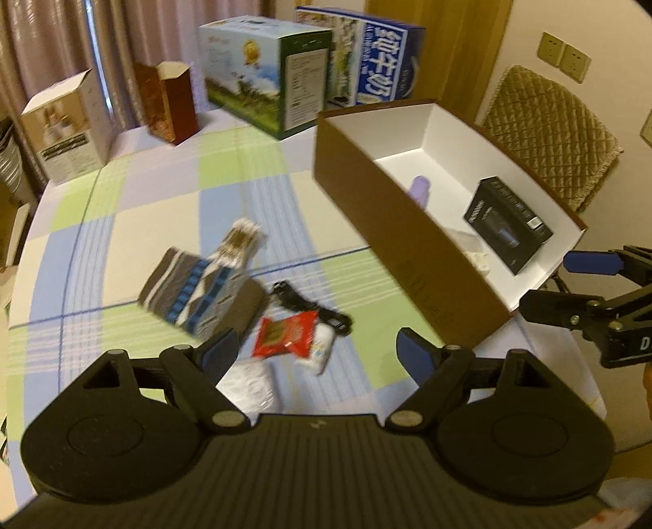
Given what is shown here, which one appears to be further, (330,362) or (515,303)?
(515,303)

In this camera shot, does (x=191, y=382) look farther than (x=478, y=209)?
No

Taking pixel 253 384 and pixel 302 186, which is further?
pixel 302 186

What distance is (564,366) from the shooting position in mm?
297

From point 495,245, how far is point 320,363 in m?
0.310

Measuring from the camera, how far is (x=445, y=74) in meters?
0.710

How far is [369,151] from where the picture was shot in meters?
0.485

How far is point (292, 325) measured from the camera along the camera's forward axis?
0.289 m

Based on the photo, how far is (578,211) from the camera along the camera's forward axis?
0.580m

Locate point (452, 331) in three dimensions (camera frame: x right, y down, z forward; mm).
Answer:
(143, 78, 296)

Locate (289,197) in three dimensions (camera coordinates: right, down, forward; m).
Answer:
(-0.044, -0.091, 0.445)

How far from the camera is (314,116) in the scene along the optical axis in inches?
21.70

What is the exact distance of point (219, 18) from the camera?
3.222 feet

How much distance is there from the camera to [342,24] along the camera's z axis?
477mm

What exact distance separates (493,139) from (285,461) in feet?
1.665

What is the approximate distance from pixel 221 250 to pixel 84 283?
215mm

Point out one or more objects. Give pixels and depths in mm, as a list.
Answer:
- red packet (285, 334): 282 mm
- counter (135, 228): 391 mm

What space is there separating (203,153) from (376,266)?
0.366 m
